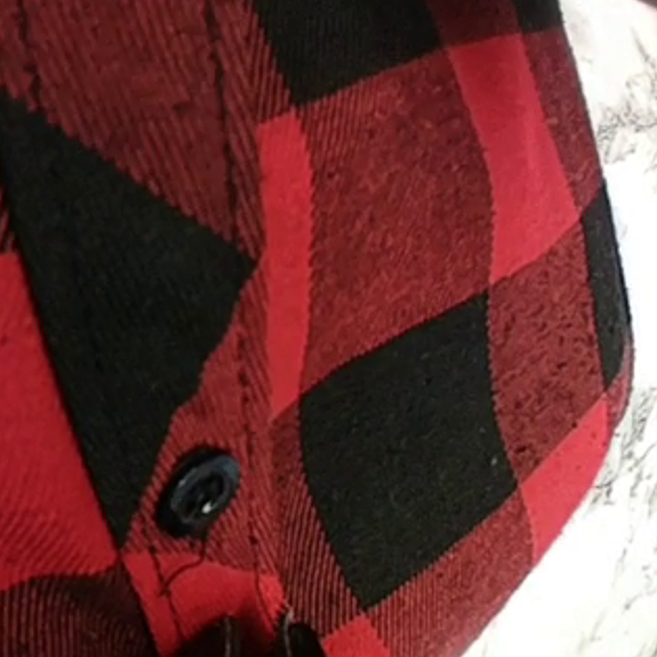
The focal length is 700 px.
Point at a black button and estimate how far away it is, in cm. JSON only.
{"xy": [205, 482], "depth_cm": 8.1}
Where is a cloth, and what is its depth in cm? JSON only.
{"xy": [61, 138], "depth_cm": 6.6}
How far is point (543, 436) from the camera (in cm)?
12.8
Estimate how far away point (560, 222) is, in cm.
13.0
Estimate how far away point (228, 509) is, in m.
0.084
